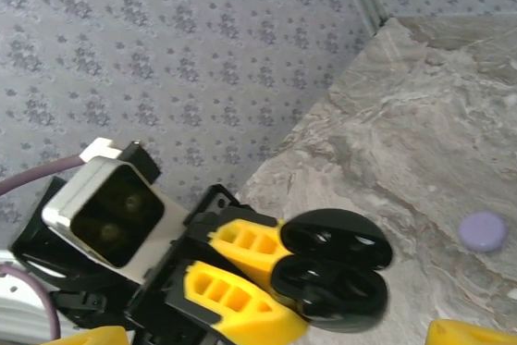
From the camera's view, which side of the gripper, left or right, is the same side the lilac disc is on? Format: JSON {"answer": "right"}
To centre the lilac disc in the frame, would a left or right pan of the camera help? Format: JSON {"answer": "right"}
